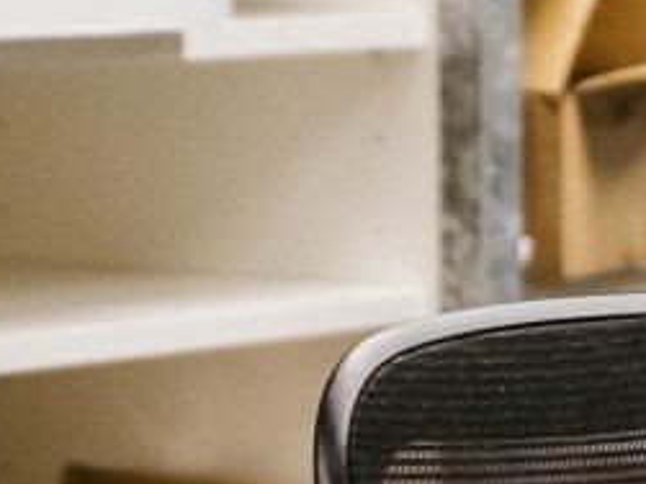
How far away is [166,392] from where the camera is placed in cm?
273

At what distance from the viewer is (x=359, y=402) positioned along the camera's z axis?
1540 mm

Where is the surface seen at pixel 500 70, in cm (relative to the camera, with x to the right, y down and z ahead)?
(13, -12, 251)

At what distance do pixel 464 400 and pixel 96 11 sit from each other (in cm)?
79

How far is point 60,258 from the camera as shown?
9.18 feet

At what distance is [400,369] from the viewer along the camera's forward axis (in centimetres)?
157

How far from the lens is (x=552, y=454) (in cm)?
161

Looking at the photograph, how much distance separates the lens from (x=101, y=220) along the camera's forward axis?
9.11 feet

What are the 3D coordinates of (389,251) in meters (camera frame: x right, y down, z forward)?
(0.05, 0.01, 2.57)

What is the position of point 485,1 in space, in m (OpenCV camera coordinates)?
(0.11, -0.17, 2.50)

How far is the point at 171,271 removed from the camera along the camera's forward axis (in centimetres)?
274

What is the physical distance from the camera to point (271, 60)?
2660 mm

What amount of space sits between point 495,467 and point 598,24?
1174 mm

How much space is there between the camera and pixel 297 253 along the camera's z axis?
2.64 m
